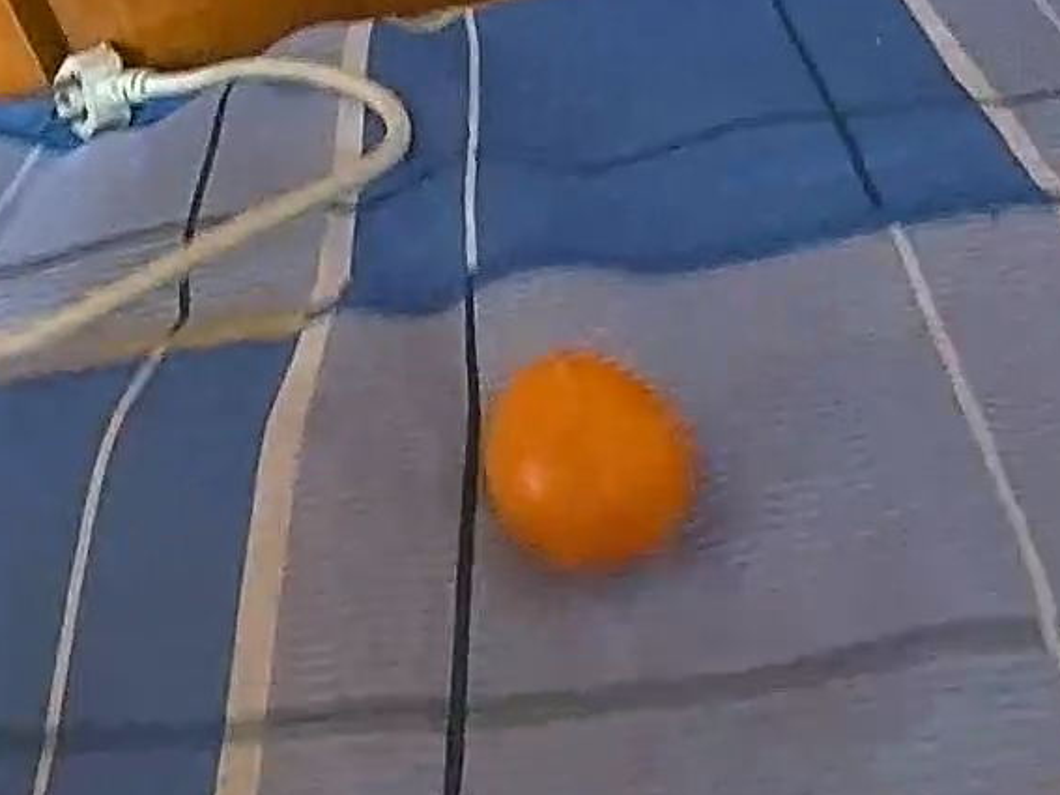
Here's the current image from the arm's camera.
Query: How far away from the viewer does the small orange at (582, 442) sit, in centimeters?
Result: It's about 17.9 centimeters away.
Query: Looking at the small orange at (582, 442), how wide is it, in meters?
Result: roughly 0.037 meters
